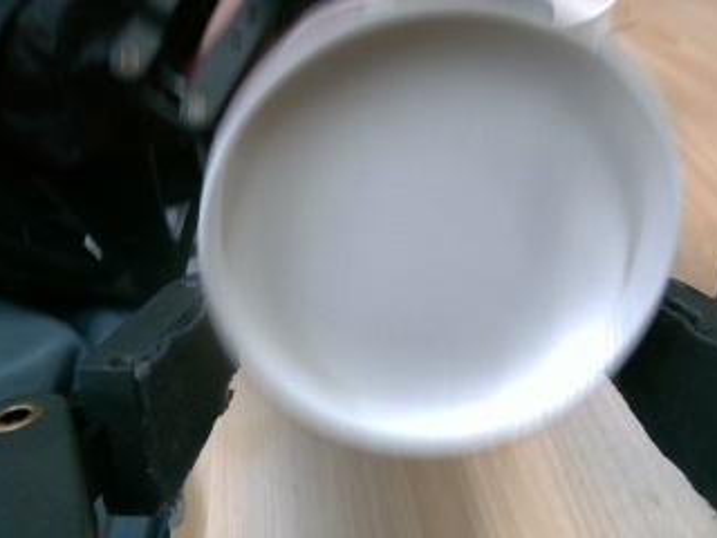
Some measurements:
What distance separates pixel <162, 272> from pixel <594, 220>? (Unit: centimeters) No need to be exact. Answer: 36 centimeters.
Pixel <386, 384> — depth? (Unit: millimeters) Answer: 78 millimeters.
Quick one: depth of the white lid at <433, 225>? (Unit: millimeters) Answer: 78 millimeters.
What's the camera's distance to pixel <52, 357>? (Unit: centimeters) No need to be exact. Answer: 25 centimeters.
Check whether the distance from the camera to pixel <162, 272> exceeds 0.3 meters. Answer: Yes.
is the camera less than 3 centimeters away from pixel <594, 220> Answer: No.
